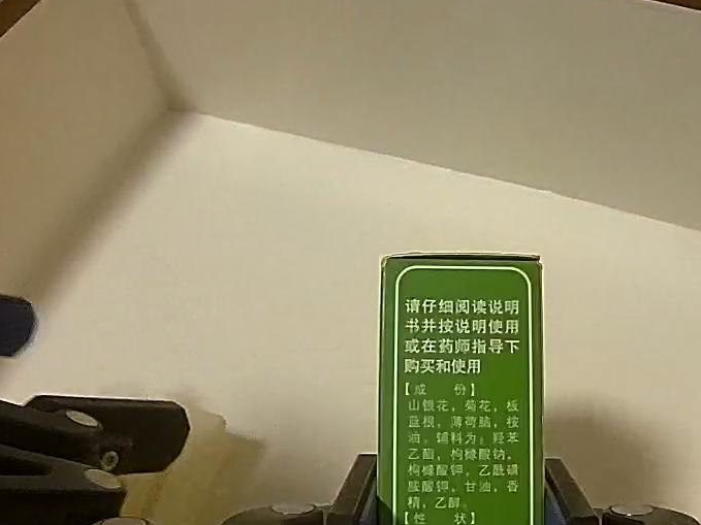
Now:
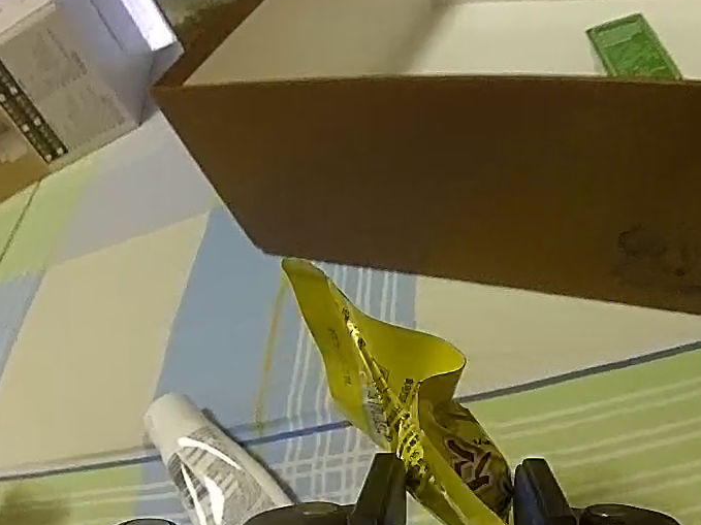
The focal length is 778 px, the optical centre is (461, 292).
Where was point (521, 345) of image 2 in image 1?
out of view
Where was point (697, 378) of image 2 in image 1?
out of view
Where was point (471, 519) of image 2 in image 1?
moved
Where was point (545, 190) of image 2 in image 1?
out of view
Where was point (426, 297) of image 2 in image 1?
out of view
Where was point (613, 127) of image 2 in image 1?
out of view
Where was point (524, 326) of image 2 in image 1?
out of view
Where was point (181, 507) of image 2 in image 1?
out of view
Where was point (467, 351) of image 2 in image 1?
out of view
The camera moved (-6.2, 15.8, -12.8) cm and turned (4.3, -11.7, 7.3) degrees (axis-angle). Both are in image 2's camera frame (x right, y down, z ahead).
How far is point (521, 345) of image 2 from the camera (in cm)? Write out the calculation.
Same point in image 1: out of view, so can't triangulate
Estimated depth: about 32.8 cm
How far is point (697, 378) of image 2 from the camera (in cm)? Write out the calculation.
Same point in image 1: out of view, so can't triangulate
Estimated depth: about 29.0 cm
